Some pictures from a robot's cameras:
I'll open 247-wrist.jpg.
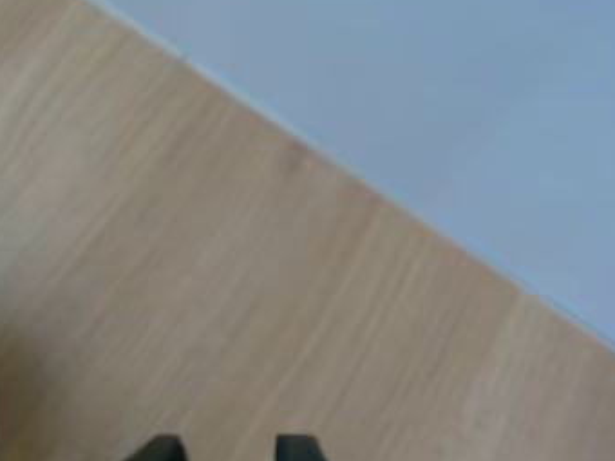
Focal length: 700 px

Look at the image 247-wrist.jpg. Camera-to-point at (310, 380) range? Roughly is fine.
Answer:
12 inches.
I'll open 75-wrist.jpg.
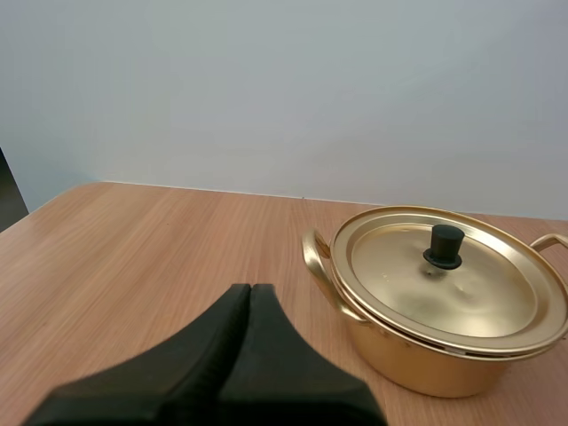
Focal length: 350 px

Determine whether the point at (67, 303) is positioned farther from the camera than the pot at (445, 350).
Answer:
Yes.
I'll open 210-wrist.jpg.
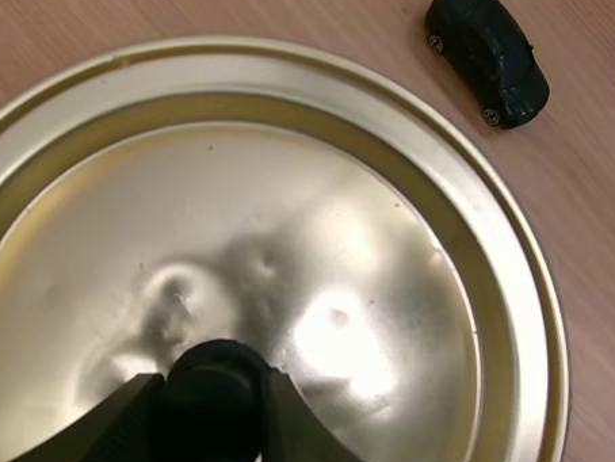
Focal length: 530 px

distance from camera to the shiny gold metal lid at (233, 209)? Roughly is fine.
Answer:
6 inches.
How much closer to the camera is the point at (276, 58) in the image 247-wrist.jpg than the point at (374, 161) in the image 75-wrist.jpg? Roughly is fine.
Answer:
6 inches.
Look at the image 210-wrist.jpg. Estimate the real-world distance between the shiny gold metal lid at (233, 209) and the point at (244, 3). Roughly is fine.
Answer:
5 inches.
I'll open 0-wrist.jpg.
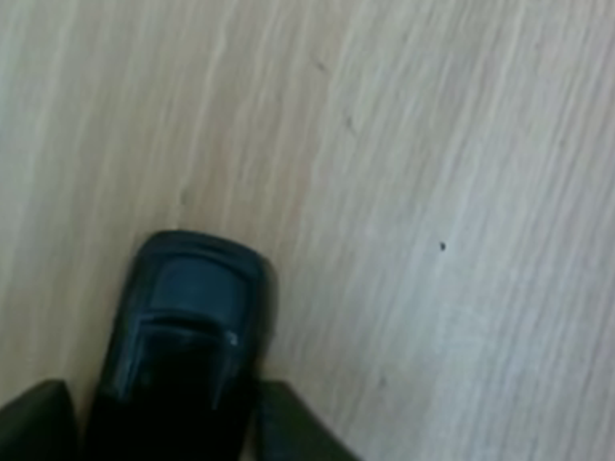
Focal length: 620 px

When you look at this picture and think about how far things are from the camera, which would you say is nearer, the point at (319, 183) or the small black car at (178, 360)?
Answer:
The small black car at (178, 360).
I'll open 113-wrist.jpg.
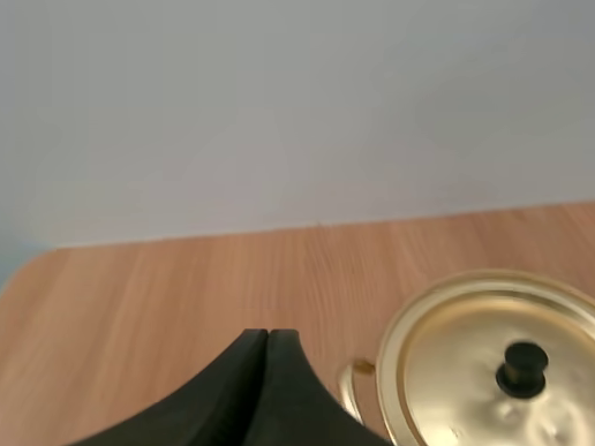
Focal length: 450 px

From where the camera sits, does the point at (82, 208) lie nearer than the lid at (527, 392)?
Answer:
No.
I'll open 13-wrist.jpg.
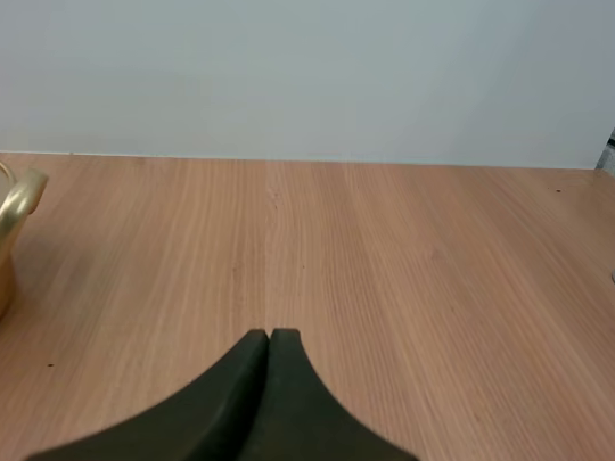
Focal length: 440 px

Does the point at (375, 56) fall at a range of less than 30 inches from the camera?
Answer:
Yes.
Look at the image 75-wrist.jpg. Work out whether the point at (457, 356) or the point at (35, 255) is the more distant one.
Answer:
The point at (35, 255).
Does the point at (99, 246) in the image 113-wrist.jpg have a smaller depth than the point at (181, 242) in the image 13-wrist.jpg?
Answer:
No.
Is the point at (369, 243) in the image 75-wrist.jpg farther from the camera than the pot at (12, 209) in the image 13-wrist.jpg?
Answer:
Yes.
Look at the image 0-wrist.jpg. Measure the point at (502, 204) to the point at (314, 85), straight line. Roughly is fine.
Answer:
2 inches.
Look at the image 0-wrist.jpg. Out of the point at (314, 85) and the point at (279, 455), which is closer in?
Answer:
The point at (279, 455).
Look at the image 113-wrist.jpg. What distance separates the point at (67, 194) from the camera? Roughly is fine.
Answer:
19 inches.
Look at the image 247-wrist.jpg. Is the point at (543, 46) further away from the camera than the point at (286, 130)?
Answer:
No.
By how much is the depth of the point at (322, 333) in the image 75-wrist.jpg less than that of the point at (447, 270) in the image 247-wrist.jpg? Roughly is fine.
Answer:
2 inches.
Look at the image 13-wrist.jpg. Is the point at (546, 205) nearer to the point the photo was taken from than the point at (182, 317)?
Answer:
No.
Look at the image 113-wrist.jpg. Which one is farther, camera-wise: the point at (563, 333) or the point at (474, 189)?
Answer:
The point at (474, 189).
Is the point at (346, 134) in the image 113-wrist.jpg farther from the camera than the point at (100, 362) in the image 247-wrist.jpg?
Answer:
Yes.
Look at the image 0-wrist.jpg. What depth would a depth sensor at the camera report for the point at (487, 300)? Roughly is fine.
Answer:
5 inches.
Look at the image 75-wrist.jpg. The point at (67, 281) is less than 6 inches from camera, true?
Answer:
No.
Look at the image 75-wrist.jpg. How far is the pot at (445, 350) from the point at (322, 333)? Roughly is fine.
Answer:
4 inches.
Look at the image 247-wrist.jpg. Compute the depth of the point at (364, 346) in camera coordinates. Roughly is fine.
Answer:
13 inches.
